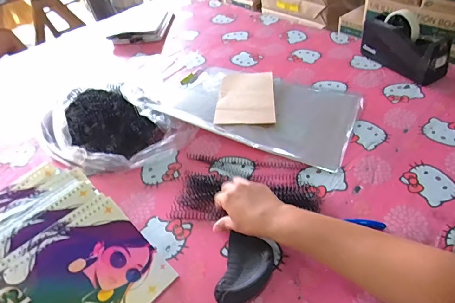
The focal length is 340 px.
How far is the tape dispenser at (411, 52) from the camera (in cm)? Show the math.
Opposite edges: (364, 22), (448, 66)
Physical span ≈ 22.0 cm
Span in pixels = √((448 - 364)² + (66 - 22)²) = 95 px
Distance from the camera = focal length · physical span / span in pixels = 340 · 22.0 / 95 = 78.7 cm
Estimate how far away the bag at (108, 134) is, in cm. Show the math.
Opposite edges: (42, 147), (194, 128)
Physical span ≈ 30.2 cm
Span in pixels = √((194 - 42)² + (147 - 128)²) = 153 px
Distance from the camera = focal length · physical span / span in pixels = 340 · 30.2 / 153 = 67.1 cm
